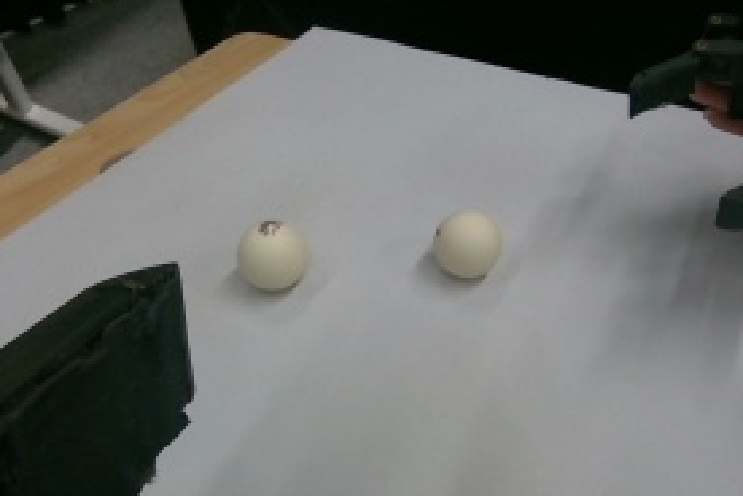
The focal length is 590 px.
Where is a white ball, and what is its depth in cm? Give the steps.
Pixel: (273, 257)
Edge pixels: (238, 256), (308, 256)
Apparent span = 308 - 238 = 70 px
Physical span ≈ 3.9 cm
Distance from the camera = focal length · physical span / apparent span = 590 · 3.9 / 70 = 32.9 cm
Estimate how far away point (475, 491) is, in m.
0.26
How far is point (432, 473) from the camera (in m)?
0.27
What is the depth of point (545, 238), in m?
0.38
